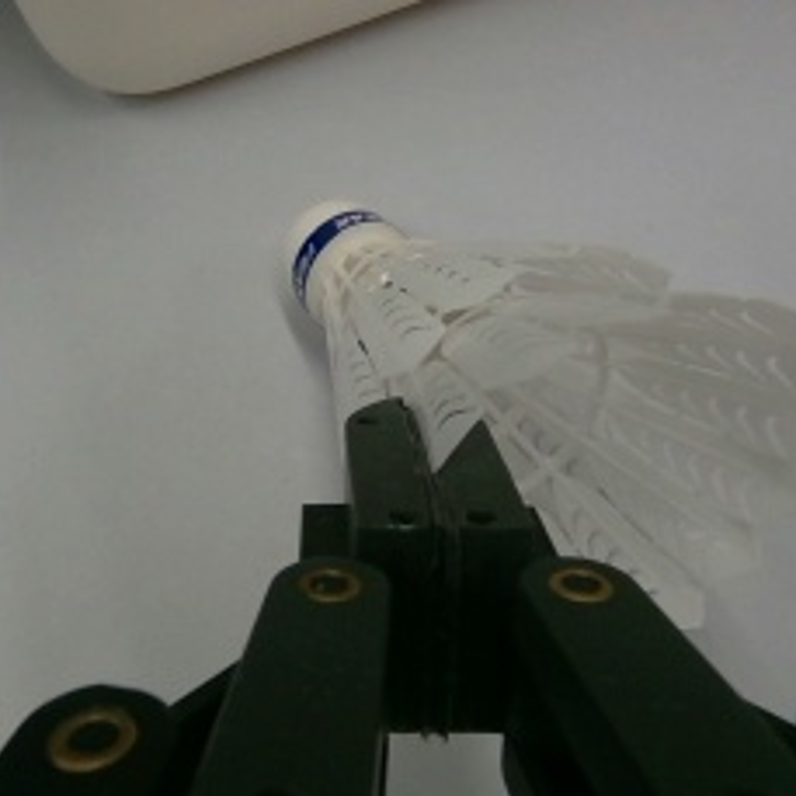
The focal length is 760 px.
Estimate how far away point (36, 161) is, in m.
0.214
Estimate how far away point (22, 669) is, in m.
0.145
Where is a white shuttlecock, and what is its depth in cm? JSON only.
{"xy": [637, 387], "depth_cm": 13.3}
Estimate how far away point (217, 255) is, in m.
0.189
